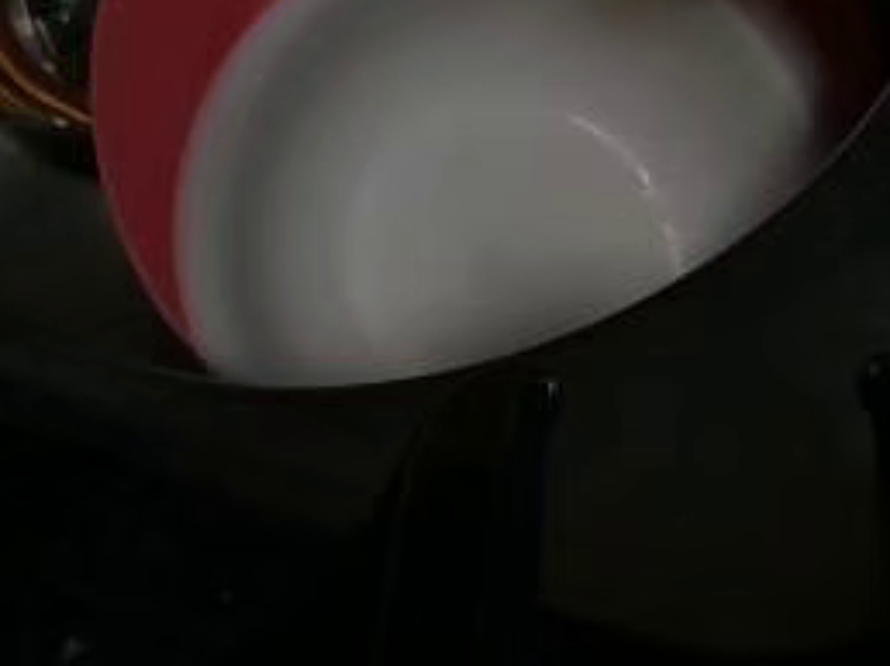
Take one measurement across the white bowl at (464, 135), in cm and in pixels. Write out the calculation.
Real size ≈ 14.6 cm
Endpoints: (177, 231), (786, 28)
Size in the image = √((786 − 177)² + (231 − 28)²) = 642 px
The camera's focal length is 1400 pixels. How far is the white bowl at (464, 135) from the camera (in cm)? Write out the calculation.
Distance = focal length × real size / size in the image = 1400 × 14.6 / 642 = 31.8 cm
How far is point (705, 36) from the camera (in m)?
0.324
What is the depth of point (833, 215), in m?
0.149
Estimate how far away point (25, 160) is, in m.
0.428
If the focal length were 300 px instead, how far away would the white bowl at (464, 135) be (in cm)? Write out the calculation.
Distance = focal length × real size / size in the image = 300 × 14.6 / 642 = 6.8 cm
